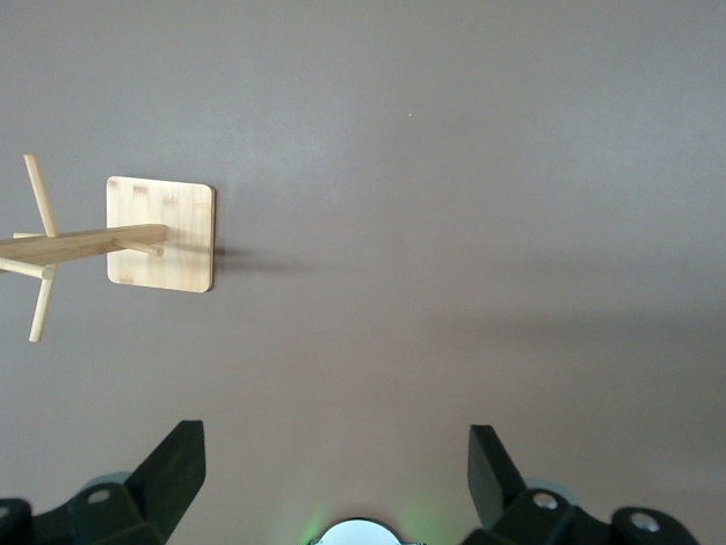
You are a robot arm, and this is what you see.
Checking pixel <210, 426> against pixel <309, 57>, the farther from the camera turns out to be pixel <210, 426>.
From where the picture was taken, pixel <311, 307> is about 680 millimetres away.
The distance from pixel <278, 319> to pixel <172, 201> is 234 millimetres.
